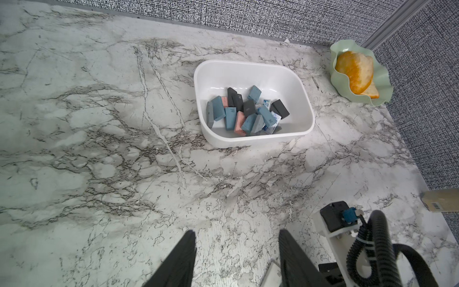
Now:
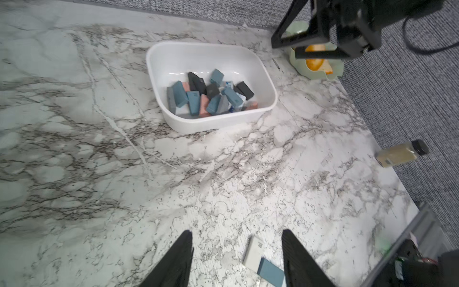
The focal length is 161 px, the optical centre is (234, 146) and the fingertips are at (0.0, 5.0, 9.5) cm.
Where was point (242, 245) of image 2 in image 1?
[261, 269]
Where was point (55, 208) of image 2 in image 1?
[105, 202]
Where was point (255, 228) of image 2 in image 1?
[276, 254]
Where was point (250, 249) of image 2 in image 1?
[268, 275]
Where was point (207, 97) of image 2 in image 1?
[244, 115]
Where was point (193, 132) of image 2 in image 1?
[225, 147]
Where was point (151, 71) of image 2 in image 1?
[197, 86]
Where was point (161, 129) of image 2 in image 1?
[197, 140]
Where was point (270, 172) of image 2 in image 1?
[297, 198]
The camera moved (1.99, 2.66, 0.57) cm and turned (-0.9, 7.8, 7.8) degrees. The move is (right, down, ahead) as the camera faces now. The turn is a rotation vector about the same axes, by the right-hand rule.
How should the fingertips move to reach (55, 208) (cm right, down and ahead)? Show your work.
Match in image 1: (105, 202)
Lens distortion: small
Without the rotation = (105, 202) rotated by (0.9, -7.8, -7.8) degrees = (76, 227)
Shift in x = 76 - 55 = 21 px
Pixels from centre = 76 - 234 = -158 px
Depth = (focal length * move right - pixels from centre * move ahead) / shift = (161 * 1.99 - (-158) * 0.57) / 21 = (320.39 - (-90.06)) / 21 = 410.45 / 21 = 19.5 cm
Right of the camera: about -21.8 cm
Down from the camera: about 7.1 cm
Offset = (right, down, depth) - fingertips = (-21.8, 7.1, 19.5) - (0.0, 5.0, 9.5) = (-21.8, 2.1, 10.0) cm
Between the fingers? no
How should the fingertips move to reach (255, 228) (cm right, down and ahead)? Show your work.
Match in image 1: (276, 254)
Lens distortion: small, but non-square pixels can throw off triangulation
Depth: about 29.0 cm
Right of the camera: about 3.8 cm
Down from the camera: about 13.9 cm
Offset = (right, down, depth) - fingertips = (3.8, 13.9, 29.0) - (0.0, 5.0, 9.5) = (3.8, 8.9, 19.5) cm
Between the fingers? no
